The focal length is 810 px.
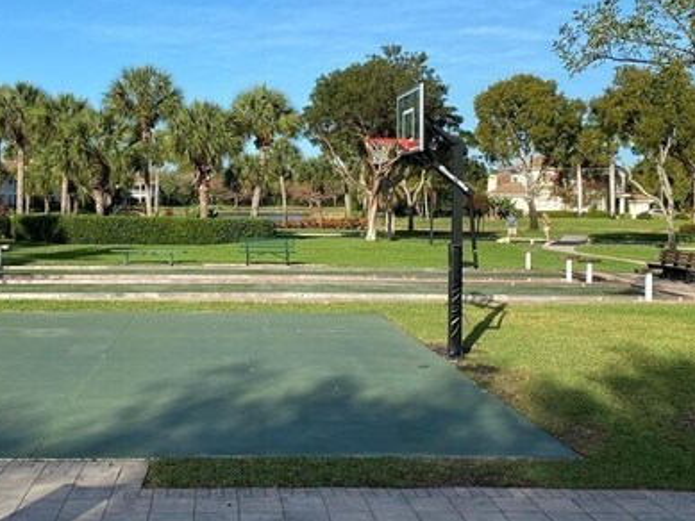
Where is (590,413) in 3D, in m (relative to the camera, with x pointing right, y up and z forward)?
(2.44, -1.53, 8.65)

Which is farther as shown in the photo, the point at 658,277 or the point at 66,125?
the point at 66,125

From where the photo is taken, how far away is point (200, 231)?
1578 inches

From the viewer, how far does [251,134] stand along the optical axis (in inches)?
2039

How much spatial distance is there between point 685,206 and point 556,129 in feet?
115

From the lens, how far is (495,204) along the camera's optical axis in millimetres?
72628

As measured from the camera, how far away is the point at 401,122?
13.6 meters

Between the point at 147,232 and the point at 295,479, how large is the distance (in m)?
34.4

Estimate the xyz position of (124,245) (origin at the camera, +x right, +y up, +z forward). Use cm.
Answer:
(-1083, 73, 3874)

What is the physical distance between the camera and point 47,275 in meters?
22.2

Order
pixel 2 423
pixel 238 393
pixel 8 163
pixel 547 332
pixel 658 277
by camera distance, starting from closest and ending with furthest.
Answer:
pixel 2 423
pixel 238 393
pixel 547 332
pixel 658 277
pixel 8 163

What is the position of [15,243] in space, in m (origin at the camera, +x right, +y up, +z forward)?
(-16.30, 0.80, 38.74)

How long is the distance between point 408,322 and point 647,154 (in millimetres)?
33589

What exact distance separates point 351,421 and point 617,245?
39637 mm

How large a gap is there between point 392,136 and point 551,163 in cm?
1657

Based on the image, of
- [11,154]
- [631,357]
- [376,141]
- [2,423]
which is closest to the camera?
[2,423]

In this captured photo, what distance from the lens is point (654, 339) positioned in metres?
13.6

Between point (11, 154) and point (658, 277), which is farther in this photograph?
point (11, 154)

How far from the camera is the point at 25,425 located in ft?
24.5

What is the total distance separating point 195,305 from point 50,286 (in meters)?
5.53

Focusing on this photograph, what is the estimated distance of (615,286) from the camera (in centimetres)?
2261

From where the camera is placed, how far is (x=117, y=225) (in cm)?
3894

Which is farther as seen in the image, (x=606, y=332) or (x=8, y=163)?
(x=8, y=163)
